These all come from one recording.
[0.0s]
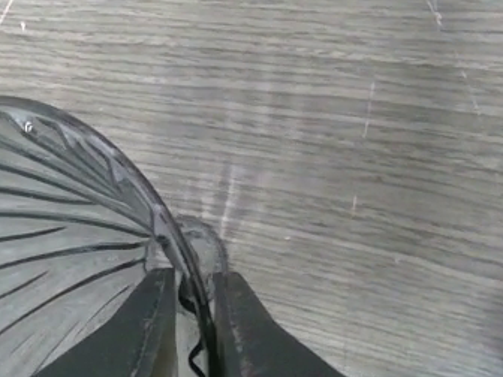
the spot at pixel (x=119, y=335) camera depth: 98 mm
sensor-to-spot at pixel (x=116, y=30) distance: 220 mm
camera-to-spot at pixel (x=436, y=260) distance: 188 mm
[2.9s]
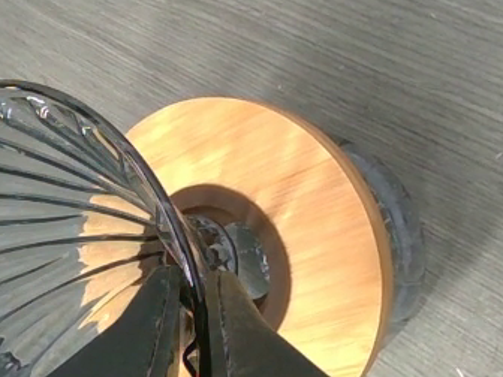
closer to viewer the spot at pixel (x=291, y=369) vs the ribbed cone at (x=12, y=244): The spot at pixel (x=291, y=369)
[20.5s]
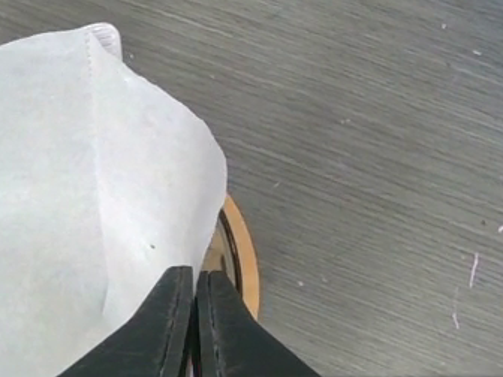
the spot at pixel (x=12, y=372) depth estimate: 145 mm
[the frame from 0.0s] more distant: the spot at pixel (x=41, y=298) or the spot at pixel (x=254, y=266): The spot at pixel (x=254, y=266)
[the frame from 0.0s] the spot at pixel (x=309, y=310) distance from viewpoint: 204 mm
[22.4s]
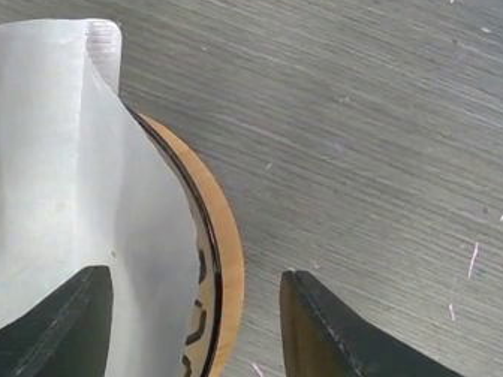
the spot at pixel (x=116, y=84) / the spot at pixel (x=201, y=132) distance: 178 mm
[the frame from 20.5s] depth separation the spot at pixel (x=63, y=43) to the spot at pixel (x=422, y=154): 191 mm
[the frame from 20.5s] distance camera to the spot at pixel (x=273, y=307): 323 mm
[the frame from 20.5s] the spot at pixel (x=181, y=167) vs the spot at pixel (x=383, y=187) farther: The spot at pixel (x=383, y=187)
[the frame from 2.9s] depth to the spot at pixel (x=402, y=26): 292 mm
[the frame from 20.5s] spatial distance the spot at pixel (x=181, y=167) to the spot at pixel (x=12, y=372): 61 mm
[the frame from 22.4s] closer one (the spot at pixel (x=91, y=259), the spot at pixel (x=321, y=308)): The spot at pixel (x=321, y=308)
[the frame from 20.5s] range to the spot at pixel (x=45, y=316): 145 mm
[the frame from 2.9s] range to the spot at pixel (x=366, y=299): 194 mm
